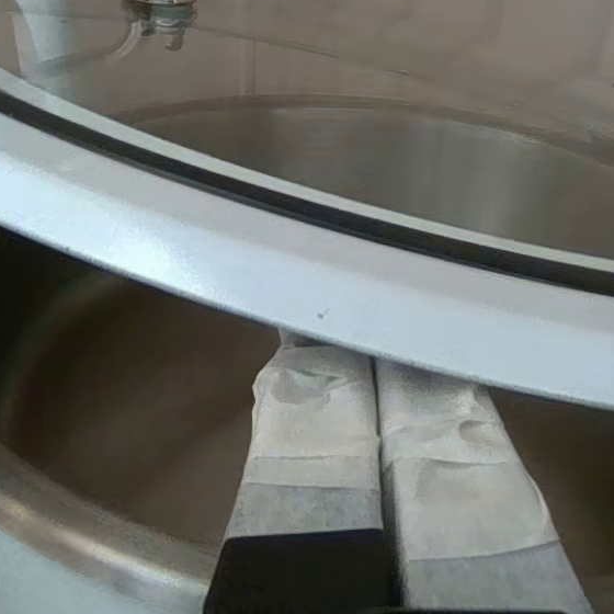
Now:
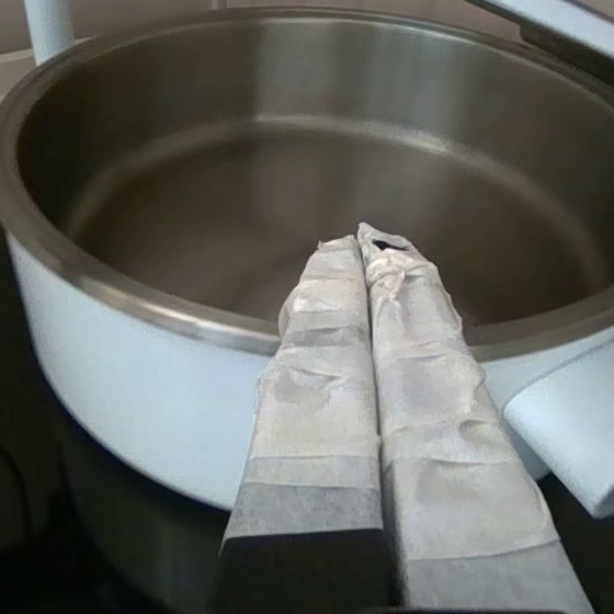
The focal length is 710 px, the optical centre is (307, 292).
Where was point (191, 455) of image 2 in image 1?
out of view
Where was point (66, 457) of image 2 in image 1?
out of view
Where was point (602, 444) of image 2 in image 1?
out of view
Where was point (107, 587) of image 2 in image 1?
out of view
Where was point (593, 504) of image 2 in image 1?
out of view
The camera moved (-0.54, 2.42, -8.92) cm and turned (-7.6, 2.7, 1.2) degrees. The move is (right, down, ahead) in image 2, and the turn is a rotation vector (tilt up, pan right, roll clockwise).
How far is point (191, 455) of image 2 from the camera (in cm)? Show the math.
In image 1: out of view, so can't triangulate
Estimated depth ≈ 27.4 cm
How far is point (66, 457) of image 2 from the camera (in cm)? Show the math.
In image 1: out of view, so can't triangulate
Estimated depth ≈ 31.7 cm
